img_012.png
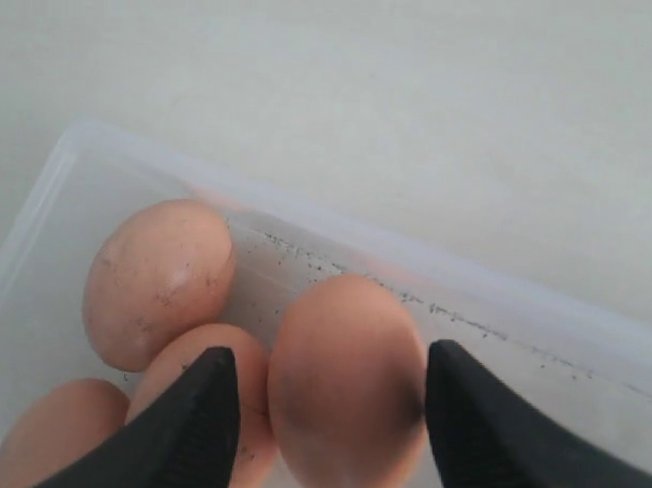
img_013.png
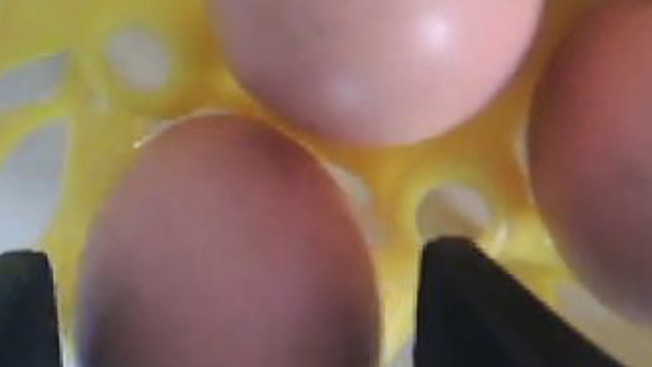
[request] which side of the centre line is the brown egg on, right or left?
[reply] left
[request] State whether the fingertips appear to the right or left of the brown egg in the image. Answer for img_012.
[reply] right
